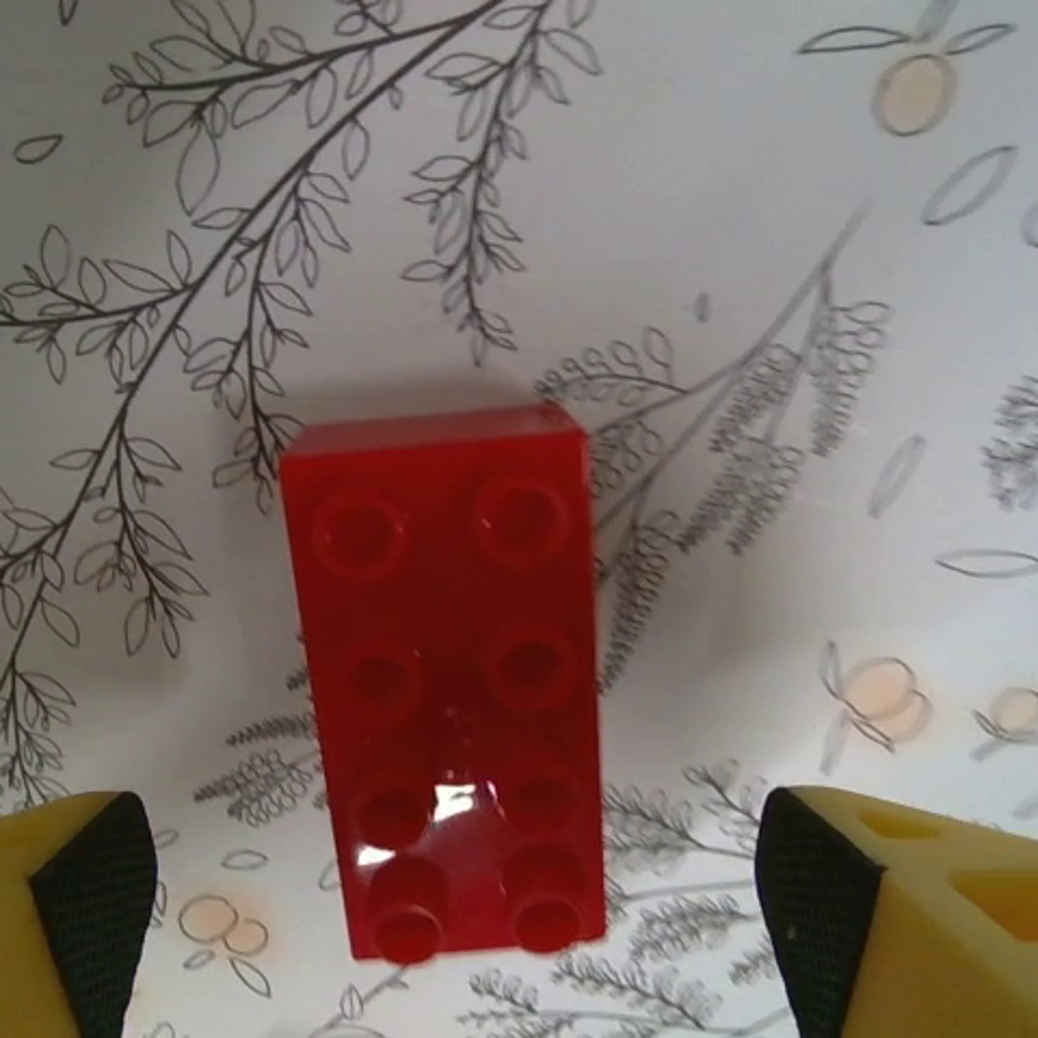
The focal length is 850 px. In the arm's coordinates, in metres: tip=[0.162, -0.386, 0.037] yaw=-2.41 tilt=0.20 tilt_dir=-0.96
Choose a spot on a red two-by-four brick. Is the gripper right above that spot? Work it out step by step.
Red two-by-four brick: at (442, 673)
Spot straight below the gripper: (453, 821)
Gap right in the image ≈ -0.001 m
Gap up in the image ≈ 0.018 m
Image right, in the arm's axes = (cos(yaw), sin(yaw)) = (cos(-2.41), sin(-2.41)) = (-0.744, -0.668)
Image up, in the arm's axes = (-sin(yaw), cos(yaw)) = (0.668, -0.744)
Move = gap right * image right + gap up * image up = -0.001 * (-0.744, -0.668) + 0.018 * (0.668, -0.744) = (0.013, -0.013) m
Goal = tip + move = (0.162, -0.386) + (0.013, -0.013) = (0.175, -0.399) m
Length of the move = sqrt(0.013^2 + (-0.013)^2) = 0.018 m
Lined up (within 0.02 m)? 0.018 < 0.02, so yes
